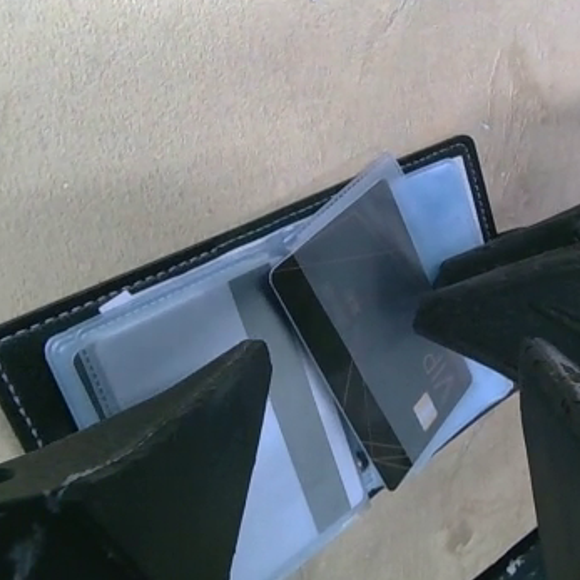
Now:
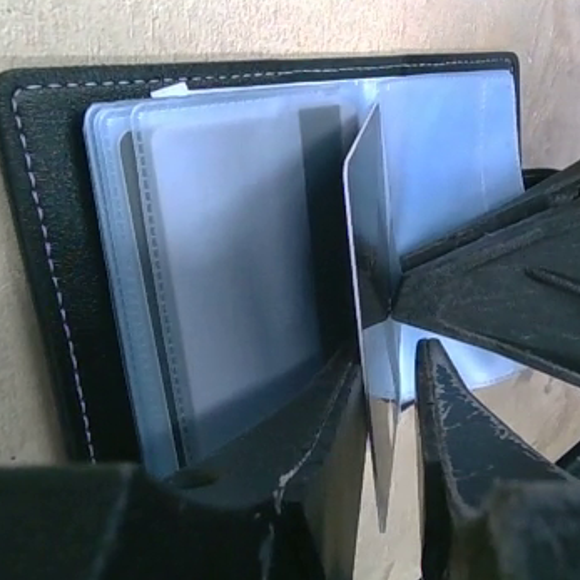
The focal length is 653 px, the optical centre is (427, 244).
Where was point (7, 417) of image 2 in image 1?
hidden
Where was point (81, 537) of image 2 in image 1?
on the gripper
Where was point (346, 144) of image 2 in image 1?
[262, 290]
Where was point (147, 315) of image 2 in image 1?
hidden
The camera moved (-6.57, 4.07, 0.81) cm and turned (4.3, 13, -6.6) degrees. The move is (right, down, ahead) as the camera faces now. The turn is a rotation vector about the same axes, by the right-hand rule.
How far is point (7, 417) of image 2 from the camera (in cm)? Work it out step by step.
Same point in image 1: hidden, so can't triangulate
Depth by eye ~ 11.0 cm
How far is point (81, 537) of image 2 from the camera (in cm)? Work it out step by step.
Same point in image 1: it moves with the camera, so can't triangulate
Depth by eye ~ 3.2 cm
